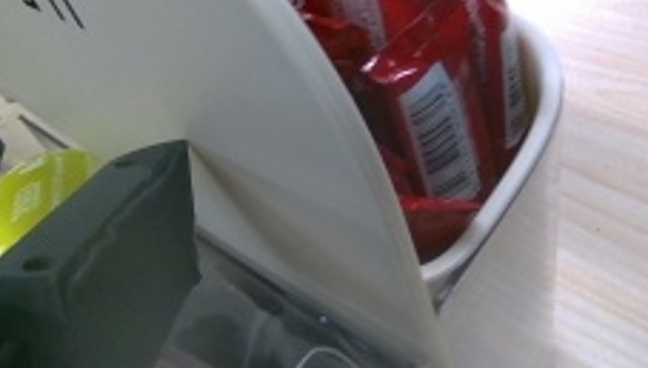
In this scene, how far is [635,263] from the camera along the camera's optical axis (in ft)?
0.767

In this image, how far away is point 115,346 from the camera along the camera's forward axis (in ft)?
0.247

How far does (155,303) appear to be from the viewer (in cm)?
8.4

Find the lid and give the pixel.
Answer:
(107, 35)

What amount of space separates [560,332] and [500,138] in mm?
124

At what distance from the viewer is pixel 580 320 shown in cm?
22.7

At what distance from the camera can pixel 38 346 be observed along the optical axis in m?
0.067

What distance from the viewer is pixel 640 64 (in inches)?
11.68

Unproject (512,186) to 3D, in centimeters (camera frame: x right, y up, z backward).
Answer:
(3.3, 0.0, -10.8)

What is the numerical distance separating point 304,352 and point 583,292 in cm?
14.4

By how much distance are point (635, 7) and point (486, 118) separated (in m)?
0.255

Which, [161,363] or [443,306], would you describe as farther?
[161,363]

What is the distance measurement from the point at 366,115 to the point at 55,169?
99mm

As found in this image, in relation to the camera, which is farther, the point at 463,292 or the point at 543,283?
the point at 543,283

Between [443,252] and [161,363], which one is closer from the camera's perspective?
[443,252]

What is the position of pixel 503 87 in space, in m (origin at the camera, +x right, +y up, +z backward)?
(0.037, 0.020, -0.123)

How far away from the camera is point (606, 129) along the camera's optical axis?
0.278 metres

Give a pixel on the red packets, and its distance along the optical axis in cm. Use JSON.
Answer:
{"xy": [421, 78], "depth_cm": 10.9}

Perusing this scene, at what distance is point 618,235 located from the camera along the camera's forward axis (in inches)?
9.57
